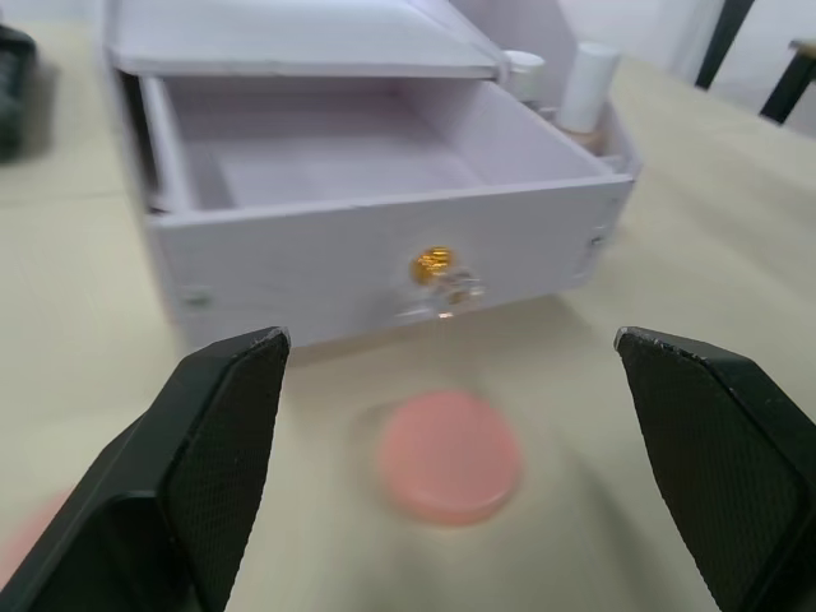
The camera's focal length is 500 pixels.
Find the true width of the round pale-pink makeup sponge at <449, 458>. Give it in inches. 2.4 inches
